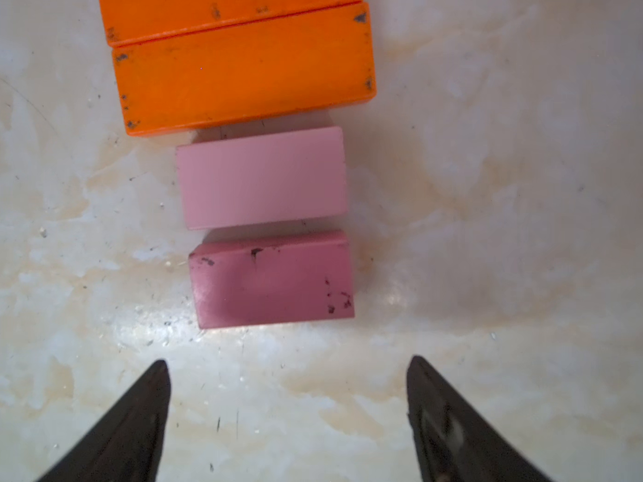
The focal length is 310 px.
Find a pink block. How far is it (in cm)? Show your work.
Location: (262, 281)
Opposite edges: (193, 288), (351, 273)
Size in the image = √((351 - 193)² + (288 - 273)²) = 159 px
Physical size ≈ 6.0 cm
Distance = focal length × physical size / size in the image = 310 × 6.0 / 159 = 11.7 cm
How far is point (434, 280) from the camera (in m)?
0.129
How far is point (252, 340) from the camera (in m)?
0.137
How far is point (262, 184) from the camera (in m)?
0.114
